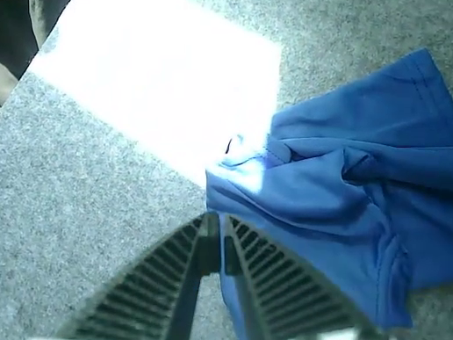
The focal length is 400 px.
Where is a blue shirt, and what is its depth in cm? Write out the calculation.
Position in the image: (370, 178)
Edge pixels: (318, 98), (410, 288)
Apparent size = sqrt((410 - 318)**2 + (288 - 98)**2) = 211 px
Physical size ~ 15.0 cm
Depth = focal length * physical size / apparent size = 400 * 15.0 / 211 = 28.4 cm
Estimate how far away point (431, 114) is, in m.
0.29
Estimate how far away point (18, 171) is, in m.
0.35
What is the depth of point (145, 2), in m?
0.35
